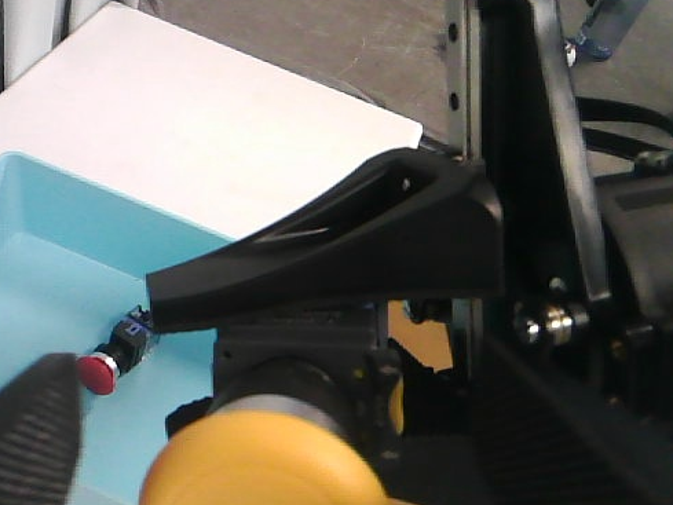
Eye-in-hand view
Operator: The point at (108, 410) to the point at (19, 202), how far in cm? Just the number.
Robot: 21.6
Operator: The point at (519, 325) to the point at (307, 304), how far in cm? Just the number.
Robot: 4.6
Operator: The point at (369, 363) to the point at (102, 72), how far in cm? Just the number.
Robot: 80.8
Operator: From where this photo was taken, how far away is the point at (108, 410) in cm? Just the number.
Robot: 57.5
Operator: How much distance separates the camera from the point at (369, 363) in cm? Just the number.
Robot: 14.4
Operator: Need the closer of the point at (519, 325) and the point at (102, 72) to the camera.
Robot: point at (519, 325)
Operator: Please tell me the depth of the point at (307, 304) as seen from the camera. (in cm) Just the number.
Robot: 15.4
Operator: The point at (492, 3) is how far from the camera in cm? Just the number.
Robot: 14.3
